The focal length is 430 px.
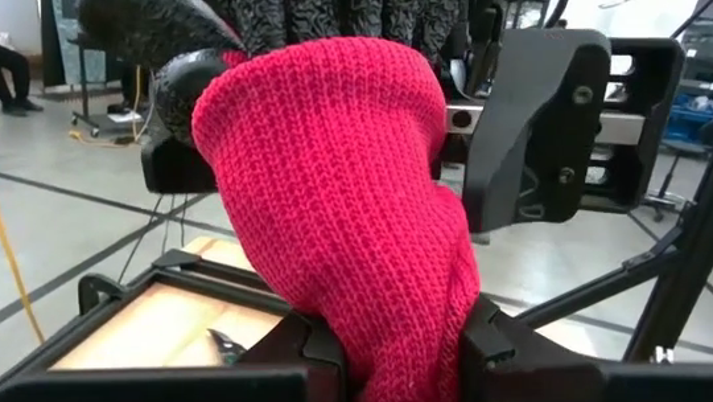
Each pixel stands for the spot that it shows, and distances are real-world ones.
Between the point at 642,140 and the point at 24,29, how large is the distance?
21.240ft

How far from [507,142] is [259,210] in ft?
0.195

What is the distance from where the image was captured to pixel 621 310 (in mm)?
2579

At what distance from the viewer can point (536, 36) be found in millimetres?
134

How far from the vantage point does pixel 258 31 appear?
0.088 meters

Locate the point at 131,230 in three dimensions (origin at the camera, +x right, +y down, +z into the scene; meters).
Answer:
(-1.529, 0.202, 2.814)

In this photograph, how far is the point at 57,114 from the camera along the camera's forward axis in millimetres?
5081

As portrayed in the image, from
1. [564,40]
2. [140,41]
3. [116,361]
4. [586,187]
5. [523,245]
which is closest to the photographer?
[140,41]

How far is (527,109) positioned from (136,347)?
0.601 meters

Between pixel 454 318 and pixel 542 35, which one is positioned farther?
pixel 542 35

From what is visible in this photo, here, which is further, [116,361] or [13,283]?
[13,283]

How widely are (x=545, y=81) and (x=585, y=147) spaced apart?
1.21 inches

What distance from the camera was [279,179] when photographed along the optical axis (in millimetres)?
72

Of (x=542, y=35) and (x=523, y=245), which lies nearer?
(x=542, y=35)

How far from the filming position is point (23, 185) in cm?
316.8

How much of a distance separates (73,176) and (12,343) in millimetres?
2238

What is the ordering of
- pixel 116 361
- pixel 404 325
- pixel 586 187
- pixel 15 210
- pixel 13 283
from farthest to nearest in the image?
pixel 15 210 → pixel 13 283 → pixel 116 361 → pixel 586 187 → pixel 404 325

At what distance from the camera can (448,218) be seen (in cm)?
7.8

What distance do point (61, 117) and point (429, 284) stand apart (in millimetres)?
6242

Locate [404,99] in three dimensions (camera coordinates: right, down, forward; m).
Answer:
(0.009, -0.018, 0.077)

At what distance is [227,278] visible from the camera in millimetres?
739

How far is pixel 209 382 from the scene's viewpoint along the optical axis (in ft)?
0.112

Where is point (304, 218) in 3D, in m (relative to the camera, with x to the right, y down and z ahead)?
(-0.009, 0.003, 0.071)
